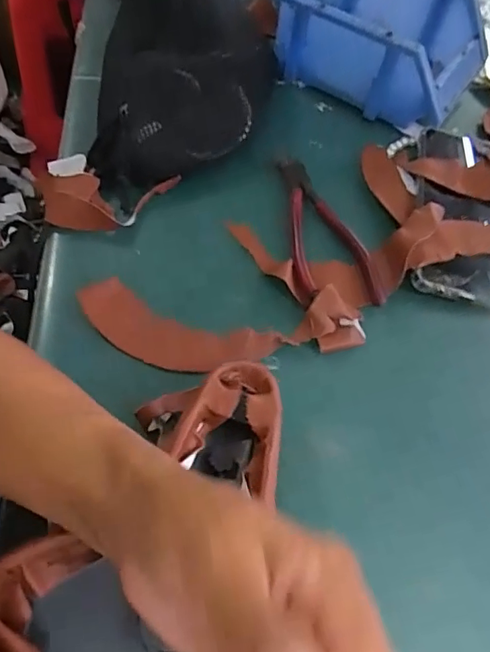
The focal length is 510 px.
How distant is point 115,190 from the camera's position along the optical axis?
41.3 centimetres

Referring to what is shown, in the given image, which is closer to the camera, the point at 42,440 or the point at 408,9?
the point at 42,440

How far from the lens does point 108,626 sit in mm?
230

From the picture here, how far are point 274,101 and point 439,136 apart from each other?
0.154m

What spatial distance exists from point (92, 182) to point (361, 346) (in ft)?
0.783

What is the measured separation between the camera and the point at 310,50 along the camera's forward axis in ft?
1.637

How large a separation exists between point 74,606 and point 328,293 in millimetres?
251

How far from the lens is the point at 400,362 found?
0.371 meters

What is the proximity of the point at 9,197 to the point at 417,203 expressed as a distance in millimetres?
1177

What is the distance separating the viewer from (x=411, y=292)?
39.6cm

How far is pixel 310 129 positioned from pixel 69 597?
0.418 m

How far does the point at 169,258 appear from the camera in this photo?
0.395 m

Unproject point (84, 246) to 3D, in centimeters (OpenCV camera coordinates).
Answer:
(-12.6, -6.2, 39.4)

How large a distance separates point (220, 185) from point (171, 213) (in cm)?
5.2

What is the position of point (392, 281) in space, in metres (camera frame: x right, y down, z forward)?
(0.108, -0.033, 0.393)

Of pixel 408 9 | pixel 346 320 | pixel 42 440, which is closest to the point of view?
pixel 42 440

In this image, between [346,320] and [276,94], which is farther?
[276,94]

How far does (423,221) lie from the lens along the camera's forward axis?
416 mm

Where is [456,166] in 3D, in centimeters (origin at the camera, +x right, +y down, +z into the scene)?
(17.1, -13.0, 43.9)

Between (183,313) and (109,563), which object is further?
(183,313)

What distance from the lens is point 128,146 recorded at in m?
0.417

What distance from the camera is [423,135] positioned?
477 mm

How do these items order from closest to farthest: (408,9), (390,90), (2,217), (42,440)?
(42,440) → (390,90) → (408,9) → (2,217)
